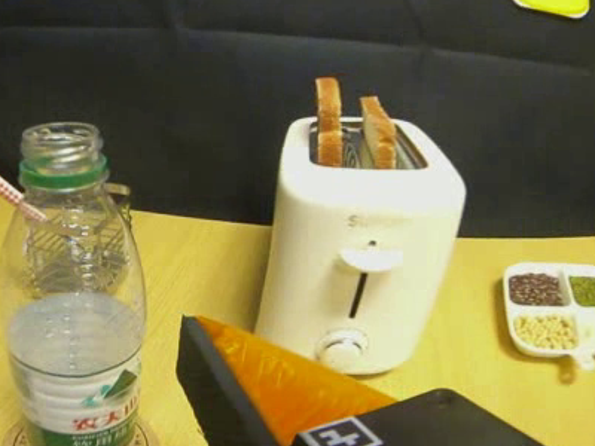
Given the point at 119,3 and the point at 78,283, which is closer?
the point at 78,283

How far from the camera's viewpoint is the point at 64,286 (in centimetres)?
15.2

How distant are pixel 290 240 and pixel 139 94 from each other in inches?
15.85

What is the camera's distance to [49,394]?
6.61 inches

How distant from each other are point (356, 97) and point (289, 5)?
0.483 feet

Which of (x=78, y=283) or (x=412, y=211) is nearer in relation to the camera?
(x=78, y=283)

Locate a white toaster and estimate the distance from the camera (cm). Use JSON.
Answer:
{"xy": [359, 260], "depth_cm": 26.5}

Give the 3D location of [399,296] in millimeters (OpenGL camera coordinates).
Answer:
(65, -50, -288)

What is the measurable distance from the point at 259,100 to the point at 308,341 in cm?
37.6

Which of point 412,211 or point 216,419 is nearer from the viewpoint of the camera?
point 216,419

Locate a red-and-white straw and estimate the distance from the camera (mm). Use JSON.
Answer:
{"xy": [2, 186], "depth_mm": 317}

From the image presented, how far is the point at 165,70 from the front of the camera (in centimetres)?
55.9

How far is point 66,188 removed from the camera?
0.487ft

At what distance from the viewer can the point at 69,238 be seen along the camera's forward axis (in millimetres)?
151

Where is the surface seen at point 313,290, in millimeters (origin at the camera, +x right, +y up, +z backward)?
(11, -44, -287)

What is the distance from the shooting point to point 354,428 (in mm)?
91

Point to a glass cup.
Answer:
(94, 231)

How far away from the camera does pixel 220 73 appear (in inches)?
22.14

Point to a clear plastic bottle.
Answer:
(70,305)

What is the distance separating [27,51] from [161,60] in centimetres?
19.7

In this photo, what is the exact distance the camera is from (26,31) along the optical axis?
1.737ft
